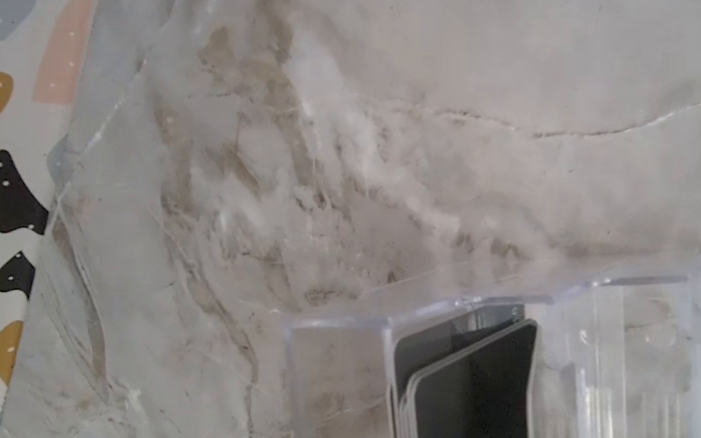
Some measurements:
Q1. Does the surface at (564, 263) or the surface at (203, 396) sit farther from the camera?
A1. the surface at (203, 396)

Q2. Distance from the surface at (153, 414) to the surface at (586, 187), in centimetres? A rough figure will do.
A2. ~24 cm

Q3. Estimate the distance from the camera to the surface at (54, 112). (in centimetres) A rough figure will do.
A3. ~30 cm

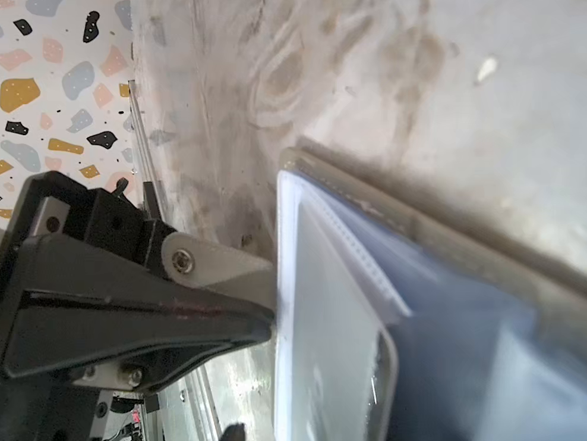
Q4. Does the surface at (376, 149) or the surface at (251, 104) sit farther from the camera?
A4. the surface at (251, 104)

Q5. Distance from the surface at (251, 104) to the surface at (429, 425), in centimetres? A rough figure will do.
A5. ~12 cm

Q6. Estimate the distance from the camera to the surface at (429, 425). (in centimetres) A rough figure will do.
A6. ~7 cm

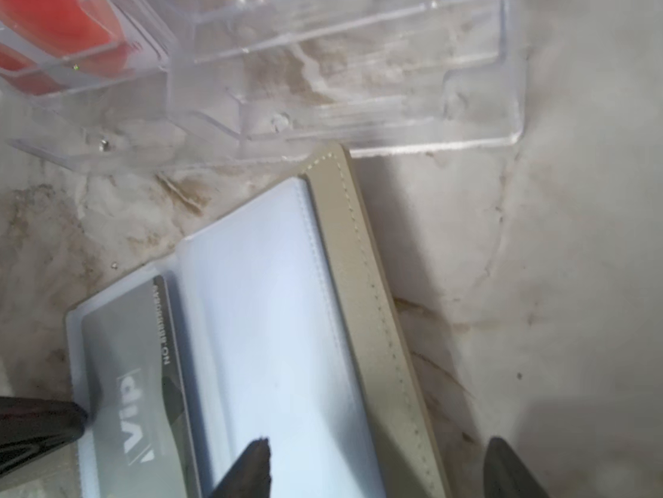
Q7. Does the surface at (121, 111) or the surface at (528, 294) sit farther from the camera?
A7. the surface at (121, 111)

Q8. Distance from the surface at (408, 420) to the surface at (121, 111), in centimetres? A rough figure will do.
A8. ~17 cm

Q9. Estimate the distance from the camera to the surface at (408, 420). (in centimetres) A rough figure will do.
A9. ~10 cm

